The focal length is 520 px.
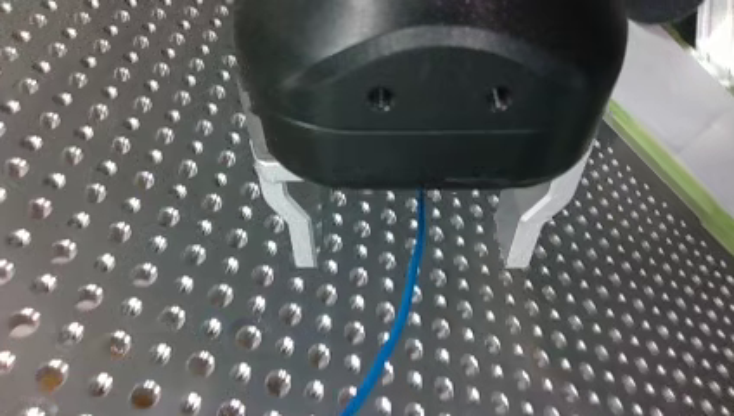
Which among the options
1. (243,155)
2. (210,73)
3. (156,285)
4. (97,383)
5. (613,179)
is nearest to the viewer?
(97,383)

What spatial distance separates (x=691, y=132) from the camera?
0.55 metres

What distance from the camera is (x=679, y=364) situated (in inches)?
12.04

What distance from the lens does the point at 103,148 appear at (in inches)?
8.66

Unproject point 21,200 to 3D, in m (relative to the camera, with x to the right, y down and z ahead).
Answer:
(-0.128, -0.009, 0.192)

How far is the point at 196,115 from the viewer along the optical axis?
0.25m

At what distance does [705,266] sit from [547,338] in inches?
7.79

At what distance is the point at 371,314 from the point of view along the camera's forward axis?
9.07 inches

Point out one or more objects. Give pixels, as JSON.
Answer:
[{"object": "cable", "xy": [402, 312]}]

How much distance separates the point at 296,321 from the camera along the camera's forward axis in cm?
21.2

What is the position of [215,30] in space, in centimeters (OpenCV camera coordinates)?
(-8.9, -11.0, 29.8)

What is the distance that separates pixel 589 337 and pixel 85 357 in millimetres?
240

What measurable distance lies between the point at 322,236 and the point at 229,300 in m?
0.06

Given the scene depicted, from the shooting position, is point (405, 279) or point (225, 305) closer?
point (225, 305)

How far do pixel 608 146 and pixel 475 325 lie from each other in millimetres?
258

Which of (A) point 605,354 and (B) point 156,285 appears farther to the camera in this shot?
(A) point 605,354

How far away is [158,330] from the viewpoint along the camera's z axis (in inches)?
7.31

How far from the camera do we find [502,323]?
262 mm
